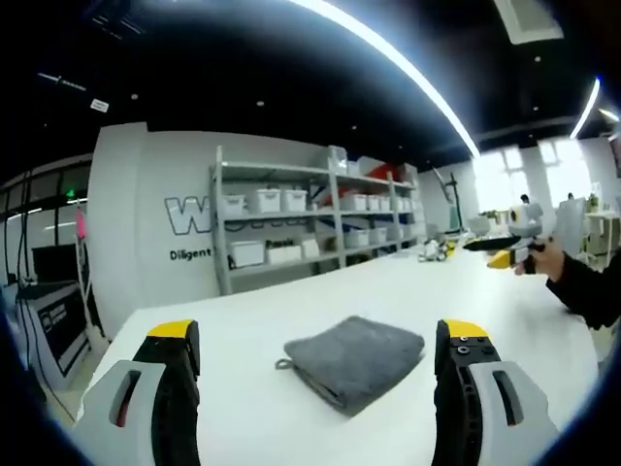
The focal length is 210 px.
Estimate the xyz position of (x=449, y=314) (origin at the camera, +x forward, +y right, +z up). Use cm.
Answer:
(35.3, 29.5, -17.8)

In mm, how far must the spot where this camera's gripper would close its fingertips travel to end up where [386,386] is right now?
171

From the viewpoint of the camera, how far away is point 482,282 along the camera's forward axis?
46.2 cm

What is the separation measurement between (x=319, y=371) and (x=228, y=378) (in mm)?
146

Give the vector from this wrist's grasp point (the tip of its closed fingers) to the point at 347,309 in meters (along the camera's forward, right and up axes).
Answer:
(0.387, 0.091, -0.151)

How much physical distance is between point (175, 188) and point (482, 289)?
2828mm

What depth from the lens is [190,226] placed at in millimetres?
2175

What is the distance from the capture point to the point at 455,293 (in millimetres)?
455

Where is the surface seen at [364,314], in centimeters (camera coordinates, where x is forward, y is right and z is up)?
(46.1, 12.1, -19.7)

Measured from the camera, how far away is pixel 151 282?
176.0 cm

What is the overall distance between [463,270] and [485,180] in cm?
520.7

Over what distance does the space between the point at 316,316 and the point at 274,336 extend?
129mm

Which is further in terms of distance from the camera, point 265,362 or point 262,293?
point 262,293

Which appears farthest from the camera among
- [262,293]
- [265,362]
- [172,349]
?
[262,293]

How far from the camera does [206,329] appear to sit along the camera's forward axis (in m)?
0.413

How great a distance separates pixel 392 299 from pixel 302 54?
236.3 centimetres

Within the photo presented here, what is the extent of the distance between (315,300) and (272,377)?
37.9cm

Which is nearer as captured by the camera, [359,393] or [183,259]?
[359,393]

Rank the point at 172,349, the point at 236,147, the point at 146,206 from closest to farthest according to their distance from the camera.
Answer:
the point at 172,349
the point at 146,206
the point at 236,147

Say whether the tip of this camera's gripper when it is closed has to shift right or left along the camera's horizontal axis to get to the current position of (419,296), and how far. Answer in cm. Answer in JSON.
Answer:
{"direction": "right", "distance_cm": 29.8}

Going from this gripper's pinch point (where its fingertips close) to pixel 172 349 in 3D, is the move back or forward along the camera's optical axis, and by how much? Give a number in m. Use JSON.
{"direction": "back", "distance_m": 0.058}

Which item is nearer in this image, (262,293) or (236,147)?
(262,293)

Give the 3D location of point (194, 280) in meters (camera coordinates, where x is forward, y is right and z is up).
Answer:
(2.115, -1.425, -0.568)

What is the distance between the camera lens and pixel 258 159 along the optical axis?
2.823 metres

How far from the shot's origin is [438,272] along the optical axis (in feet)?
2.329

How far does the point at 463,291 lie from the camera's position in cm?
45.1

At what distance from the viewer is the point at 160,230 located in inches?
75.66
